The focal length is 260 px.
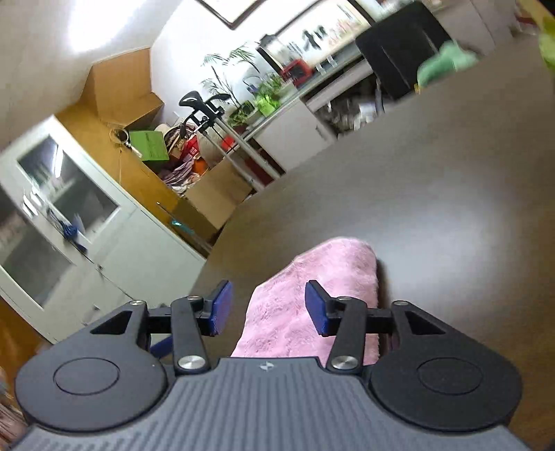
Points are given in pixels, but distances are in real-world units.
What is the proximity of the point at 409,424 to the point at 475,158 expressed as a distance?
0.944ft

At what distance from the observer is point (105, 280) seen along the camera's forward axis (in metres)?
0.984

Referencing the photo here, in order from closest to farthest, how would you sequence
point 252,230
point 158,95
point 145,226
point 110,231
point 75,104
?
point 252,230
point 110,231
point 145,226
point 75,104
point 158,95

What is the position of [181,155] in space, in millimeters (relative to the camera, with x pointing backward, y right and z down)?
(-2135, -781, -637)

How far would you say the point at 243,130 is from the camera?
5.596ft

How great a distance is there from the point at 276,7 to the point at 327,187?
187.7cm

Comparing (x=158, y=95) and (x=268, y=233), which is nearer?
(x=268, y=233)

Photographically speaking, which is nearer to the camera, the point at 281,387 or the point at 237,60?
the point at 281,387

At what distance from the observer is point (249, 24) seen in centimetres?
156.3

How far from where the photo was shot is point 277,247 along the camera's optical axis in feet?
1.351

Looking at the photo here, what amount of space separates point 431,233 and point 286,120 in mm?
1448

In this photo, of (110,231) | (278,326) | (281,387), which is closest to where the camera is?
(281,387)

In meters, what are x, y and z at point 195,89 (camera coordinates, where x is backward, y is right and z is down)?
(-2.035, -0.675, -1.250)

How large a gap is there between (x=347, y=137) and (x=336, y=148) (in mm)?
37

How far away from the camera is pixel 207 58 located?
145.4 centimetres

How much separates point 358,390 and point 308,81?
174.9 centimetres

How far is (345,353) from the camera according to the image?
0.061m

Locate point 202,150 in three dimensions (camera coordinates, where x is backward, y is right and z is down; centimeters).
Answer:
(-197.8, -54.9, -63.0)

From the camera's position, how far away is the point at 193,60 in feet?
6.085

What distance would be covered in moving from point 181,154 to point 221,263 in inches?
73.77

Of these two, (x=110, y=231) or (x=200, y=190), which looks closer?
(x=110, y=231)

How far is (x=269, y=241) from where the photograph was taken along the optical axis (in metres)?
0.449

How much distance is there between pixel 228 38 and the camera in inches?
65.83
